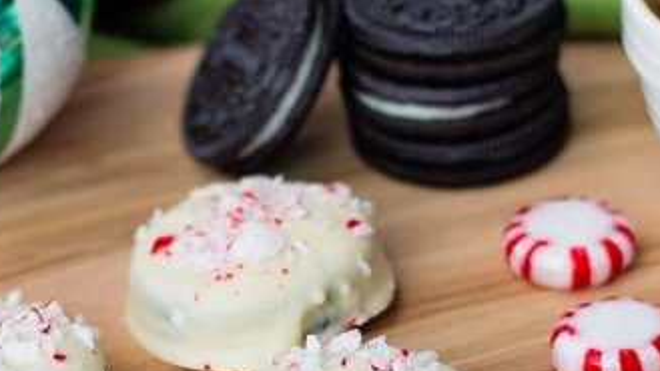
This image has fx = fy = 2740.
**Question:** need distance the red and white peppermint candy @ (618, 345) to the point at (111, 81)
(in mm)
**Answer:** 170 mm

**Question:** Tell me the distance between the camera and the red and white peppermint candy @ (618, 345). (in mm)
**Answer:** 503 mm

**Question:** Depth estimate for the chocolate sandwich cookie @ (466, 153), please. (in mm)
**Answer:** 561 mm

**Question:** For this photo, is the point at (572, 221) or the point at (111, 81) closer to the camera?
**Answer:** The point at (572, 221)

**Question:** So how far away from us is the point at (75, 113) in this picture (mm)?
**Answer:** 616 mm

**Question:** Please tell me the depth of the point at (55, 287) as seen from the camera. (in mm)
**Answer:** 556 mm

